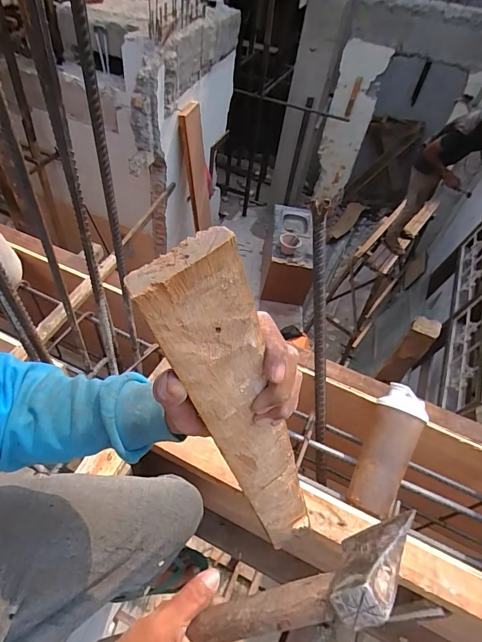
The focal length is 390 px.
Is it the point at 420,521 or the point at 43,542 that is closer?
the point at 43,542

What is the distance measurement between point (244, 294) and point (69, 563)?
45.0 cm

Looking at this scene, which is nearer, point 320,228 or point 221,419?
point 221,419

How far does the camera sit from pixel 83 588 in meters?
0.474

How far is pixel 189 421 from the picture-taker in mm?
283

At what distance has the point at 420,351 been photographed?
33.89 inches

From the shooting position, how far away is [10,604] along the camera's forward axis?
424 mm

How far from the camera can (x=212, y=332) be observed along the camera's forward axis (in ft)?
0.727

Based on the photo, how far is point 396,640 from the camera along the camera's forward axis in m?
0.814

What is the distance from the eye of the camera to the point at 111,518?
1.623 ft

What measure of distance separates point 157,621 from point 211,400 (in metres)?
0.192

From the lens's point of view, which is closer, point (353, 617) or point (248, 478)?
point (353, 617)

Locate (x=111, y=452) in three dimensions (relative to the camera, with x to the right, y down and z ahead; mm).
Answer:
(-217, 219, 624)

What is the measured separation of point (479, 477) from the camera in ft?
2.512

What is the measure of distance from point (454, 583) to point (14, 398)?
2.076 ft

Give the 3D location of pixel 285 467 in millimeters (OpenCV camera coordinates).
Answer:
(42, 145, 384)

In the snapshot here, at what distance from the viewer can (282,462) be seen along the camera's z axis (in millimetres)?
373

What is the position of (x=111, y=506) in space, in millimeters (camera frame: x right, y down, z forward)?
(-176, 250, 505)

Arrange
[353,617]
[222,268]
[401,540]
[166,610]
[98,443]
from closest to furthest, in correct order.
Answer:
[222,268] → [353,617] → [401,540] → [166,610] → [98,443]

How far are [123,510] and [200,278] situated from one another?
1.445 feet

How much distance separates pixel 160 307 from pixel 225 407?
0.104 meters

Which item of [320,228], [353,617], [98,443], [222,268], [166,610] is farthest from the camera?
[320,228]

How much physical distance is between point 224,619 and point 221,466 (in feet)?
1.148
